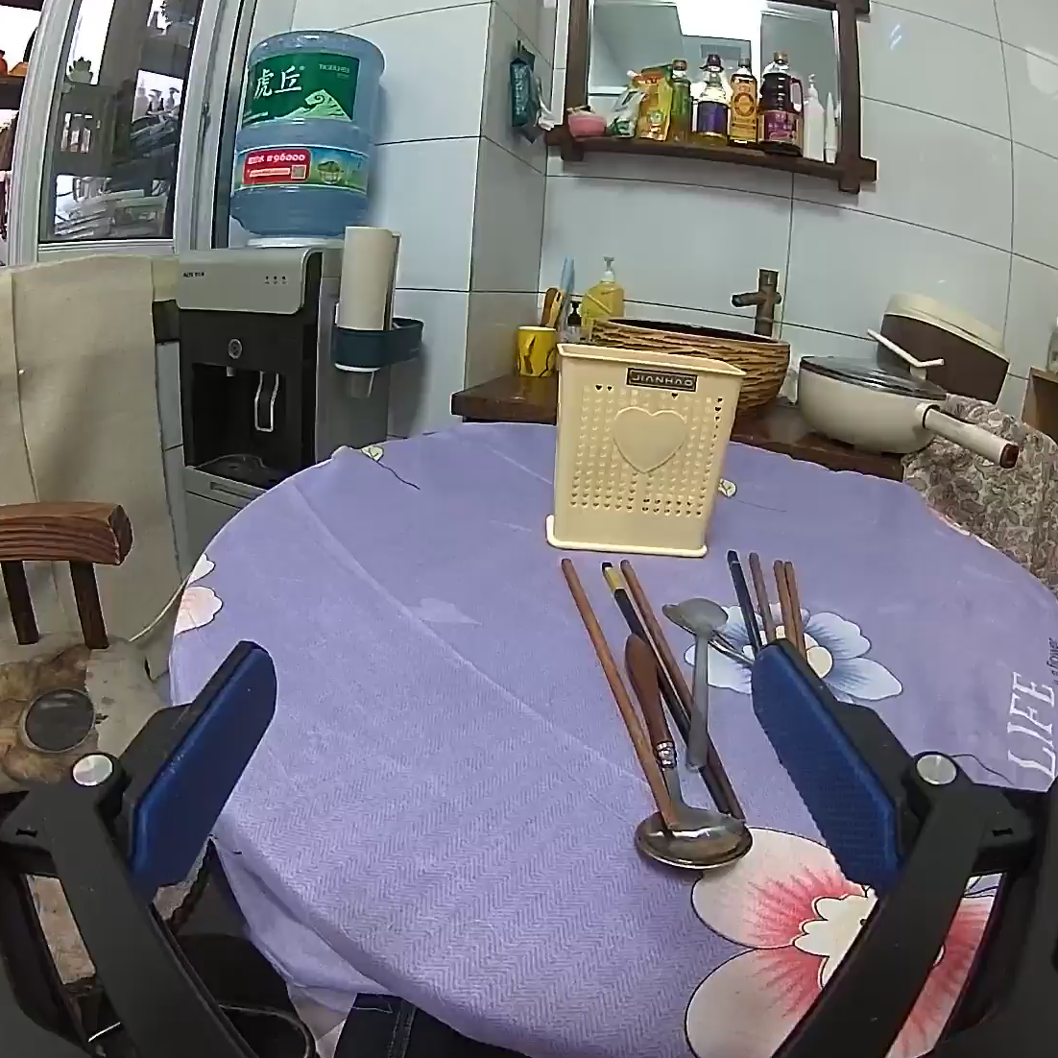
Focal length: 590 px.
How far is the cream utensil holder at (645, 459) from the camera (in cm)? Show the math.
Physical span ≈ 12.9 cm
Edges: (556, 445), (722, 456)
Span in the image = √((722 - 556)² + (456 - 445)²) = 166 px
Distance from the camera = focal length · physical span / span in the image = 590 · 12.9 / 166 = 45.8 cm
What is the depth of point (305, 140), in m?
0.827
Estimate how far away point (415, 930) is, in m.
0.157
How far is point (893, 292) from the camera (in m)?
1.108
